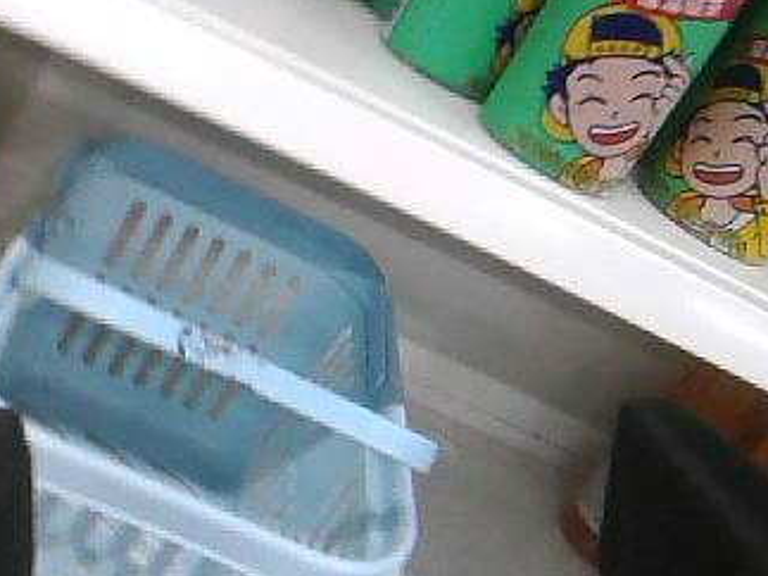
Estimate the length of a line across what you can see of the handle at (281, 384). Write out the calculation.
True size ≈ 17.1 cm
Edges: (22, 266), (437, 456)
Size in pixels = √((437 - 22)² + (456 - 266)²) = 456 px
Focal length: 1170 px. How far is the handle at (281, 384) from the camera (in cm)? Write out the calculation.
Distance from the camera = focal length × true size / size in pixels = 1170 × 17.1 / 456 = 43.9 cm
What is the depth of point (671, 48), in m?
0.444
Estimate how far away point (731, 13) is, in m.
0.449
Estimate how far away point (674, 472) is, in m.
0.100
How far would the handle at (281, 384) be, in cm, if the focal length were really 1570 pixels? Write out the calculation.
Distance from the camera = focal length × true size / size in pixels = 1570 × 17.1 / 456 = 58.9 cm
